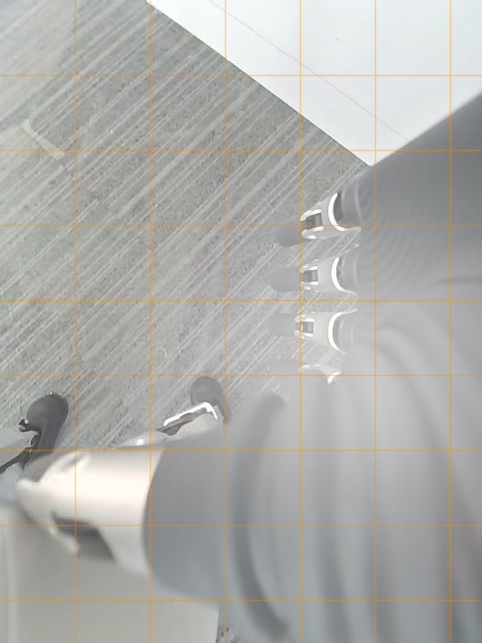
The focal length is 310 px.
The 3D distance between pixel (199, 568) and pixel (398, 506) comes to 5 cm.
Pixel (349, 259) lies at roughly 15 cm from the camera.
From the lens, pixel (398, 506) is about 5 cm away.
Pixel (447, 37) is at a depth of 38 cm.
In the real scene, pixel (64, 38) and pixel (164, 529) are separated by 107 cm, point to point.
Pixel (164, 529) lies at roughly 8 cm from the camera.
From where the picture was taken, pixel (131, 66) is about 72 cm away.
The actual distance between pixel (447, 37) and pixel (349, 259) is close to 46 cm.
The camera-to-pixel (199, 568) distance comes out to 7 cm.
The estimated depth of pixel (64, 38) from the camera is 75 cm.
